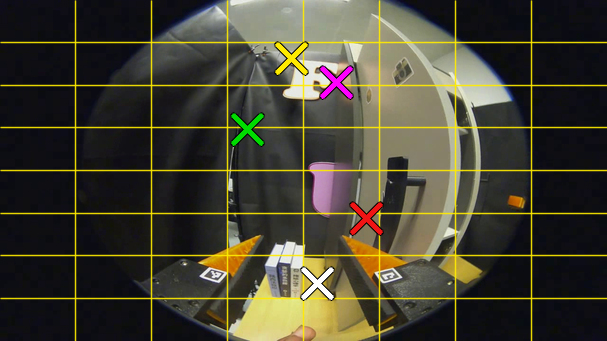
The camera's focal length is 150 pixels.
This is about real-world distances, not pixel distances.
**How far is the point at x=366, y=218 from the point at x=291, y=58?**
Around 0.899 metres.

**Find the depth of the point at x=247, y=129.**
It's about 0.614 metres away.

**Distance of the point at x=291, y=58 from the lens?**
I'd say 0.603 metres.

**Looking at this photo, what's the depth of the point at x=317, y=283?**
About 0.497 metres from the camera.

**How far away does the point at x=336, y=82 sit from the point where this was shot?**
Depth: 0.608 metres.

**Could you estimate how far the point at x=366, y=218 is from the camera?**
The point at x=366, y=218 sits about 0.277 metres away.

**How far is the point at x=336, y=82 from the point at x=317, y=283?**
Around 1.067 metres, point to point.

